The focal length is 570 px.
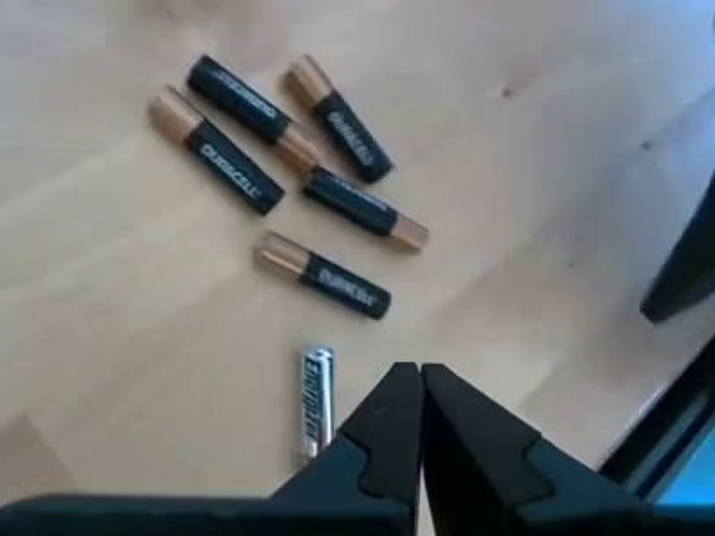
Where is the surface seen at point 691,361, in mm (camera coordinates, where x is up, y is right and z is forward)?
(-40, 145, 245)

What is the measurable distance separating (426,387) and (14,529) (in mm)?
66

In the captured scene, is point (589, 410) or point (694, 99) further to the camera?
point (694, 99)

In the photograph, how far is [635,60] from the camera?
0.243m

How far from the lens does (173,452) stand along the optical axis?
0.150 m

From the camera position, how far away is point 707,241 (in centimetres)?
18.5

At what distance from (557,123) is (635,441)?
0.130 metres

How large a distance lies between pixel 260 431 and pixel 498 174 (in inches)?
4.75

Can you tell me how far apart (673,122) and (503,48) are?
0.311 ft

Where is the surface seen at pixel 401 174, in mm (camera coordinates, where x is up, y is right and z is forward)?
(30, 14, 188)

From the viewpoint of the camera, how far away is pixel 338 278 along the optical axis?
0.167 metres

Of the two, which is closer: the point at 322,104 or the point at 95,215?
the point at 95,215

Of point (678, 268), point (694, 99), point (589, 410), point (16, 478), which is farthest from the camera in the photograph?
point (694, 99)

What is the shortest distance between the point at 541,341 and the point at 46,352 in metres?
0.162

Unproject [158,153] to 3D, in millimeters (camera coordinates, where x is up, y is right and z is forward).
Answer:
(31, -54, 155)

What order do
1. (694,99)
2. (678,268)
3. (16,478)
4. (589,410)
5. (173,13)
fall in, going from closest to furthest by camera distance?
(16,478)
(173,13)
(678,268)
(589,410)
(694,99)

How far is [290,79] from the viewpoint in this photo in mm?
174

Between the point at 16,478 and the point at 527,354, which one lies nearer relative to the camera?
the point at 16,478

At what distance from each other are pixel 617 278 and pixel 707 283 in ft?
0.146

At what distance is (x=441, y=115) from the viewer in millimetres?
198

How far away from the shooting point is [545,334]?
0.691 feet

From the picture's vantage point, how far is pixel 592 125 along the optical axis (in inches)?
9.02

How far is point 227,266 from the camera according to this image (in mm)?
161
